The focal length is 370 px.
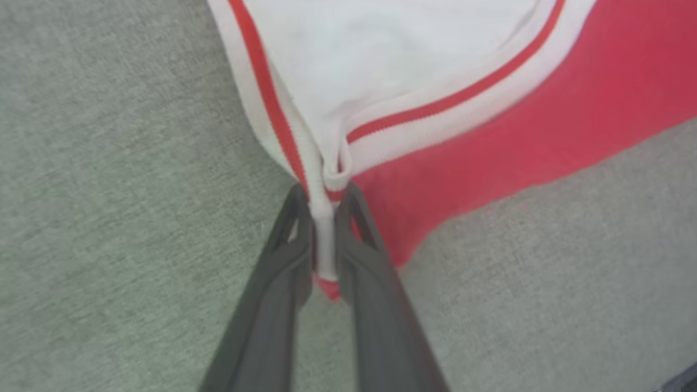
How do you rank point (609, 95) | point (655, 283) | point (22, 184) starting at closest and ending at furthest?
point (22, 184) → point (609, 95) → point (655, 283)

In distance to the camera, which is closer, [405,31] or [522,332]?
[405,31]

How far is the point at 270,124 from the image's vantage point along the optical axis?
113 millimetres

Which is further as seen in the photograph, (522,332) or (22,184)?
(522,332)

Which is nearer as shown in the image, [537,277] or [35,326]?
[35,326]

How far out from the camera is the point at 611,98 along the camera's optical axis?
13.3cm

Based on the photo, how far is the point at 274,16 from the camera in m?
0.108

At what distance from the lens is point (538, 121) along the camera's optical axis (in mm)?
130

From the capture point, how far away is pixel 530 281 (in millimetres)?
147

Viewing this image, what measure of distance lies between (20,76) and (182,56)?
49 mm

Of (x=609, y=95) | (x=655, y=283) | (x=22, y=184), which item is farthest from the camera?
(x=655, y=283)

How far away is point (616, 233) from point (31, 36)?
0.721 ft

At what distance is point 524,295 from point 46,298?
16.8 cm

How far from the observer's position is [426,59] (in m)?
0.118

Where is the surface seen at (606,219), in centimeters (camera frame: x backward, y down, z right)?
(-14.8, 0.9, 10.3)

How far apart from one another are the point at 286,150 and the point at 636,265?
15.3 centimetres

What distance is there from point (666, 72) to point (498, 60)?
0.072m

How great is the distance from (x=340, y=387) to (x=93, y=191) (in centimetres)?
10.8

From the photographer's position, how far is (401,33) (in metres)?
0.115

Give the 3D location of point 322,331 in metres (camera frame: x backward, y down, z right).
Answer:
(-0.134, 0.047, -0.009)

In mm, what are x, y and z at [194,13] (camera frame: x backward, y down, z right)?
(-109, -57, -48)

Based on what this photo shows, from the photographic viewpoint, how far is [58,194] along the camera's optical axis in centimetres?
11.0

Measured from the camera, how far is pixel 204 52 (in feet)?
0.363
